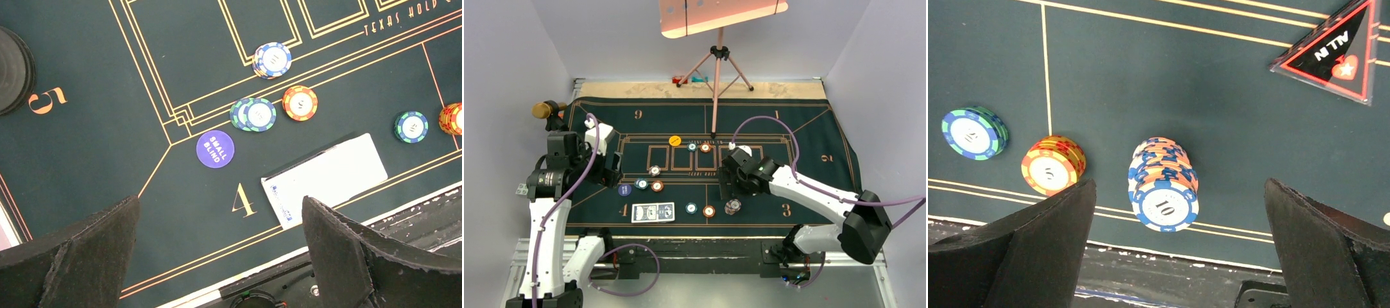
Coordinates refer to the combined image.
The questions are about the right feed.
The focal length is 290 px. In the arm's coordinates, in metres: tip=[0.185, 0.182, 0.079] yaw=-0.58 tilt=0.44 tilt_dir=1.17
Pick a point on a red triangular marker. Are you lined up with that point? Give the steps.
Red triangular marker: pixel (1336, 44)
Where the gripper would land: (1182, 175)
Gap right in the picture ≈ 0.087 m
Gap up in the picture ≈ 0.073 m
Picture right, in the arm's axes = (cos(yaw), sin(yaw)) = (cos(-0.58), sin(-0.58)) = (0.836, -0.548)
Picture up, in the arm's axes = (-sin(yaw), cos(yaw)) = (0.548, 0.836)
Move = gap right · picture right + gap up · picture up = 0.087 · (0.836, -0.548) + 0.073 · (0.548, 0.836) = (0.113, 0.013) m
Target = tip + move = (0.185, 0.182) + (0.113, 0.013) = (0.298, 0.195) m
Length of the move = √(0.113² + 0.013²) = 0.114 m
Lined up (within 0.02 m)? 0.114 ≥ 0.02, so no
